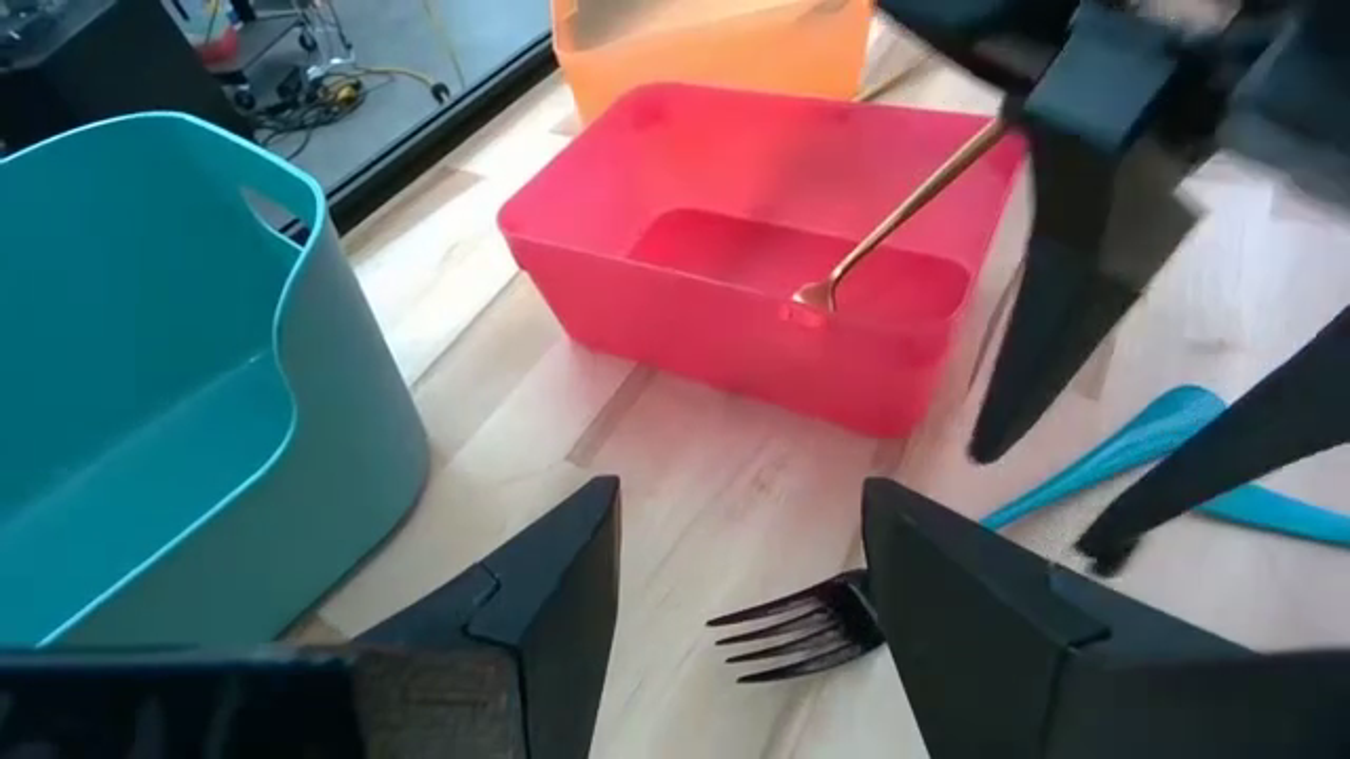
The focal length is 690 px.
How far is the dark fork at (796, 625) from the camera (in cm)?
20.7
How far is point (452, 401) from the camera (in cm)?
31.0
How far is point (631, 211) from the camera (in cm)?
35.0
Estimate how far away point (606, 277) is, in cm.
26.5
